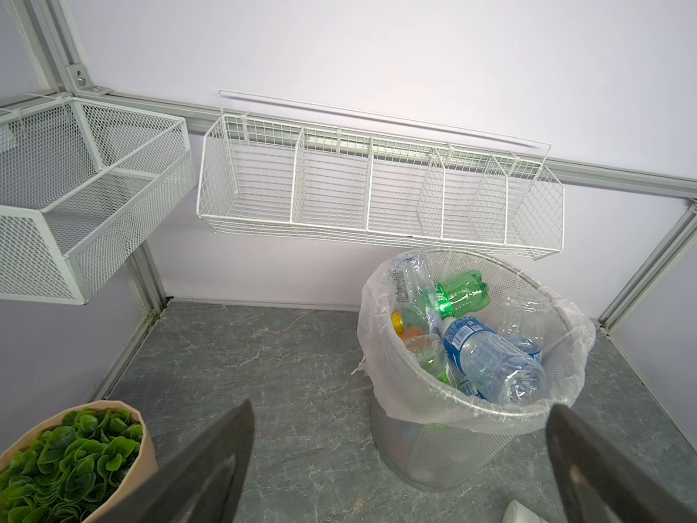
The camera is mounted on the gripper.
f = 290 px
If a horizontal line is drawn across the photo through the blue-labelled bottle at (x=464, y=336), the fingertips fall below it.
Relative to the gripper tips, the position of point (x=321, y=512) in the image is lower.
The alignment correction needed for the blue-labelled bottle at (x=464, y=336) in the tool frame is 93 millimeters right and 159 millimeters down.
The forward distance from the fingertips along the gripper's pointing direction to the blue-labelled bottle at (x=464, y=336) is 225 millimeters.
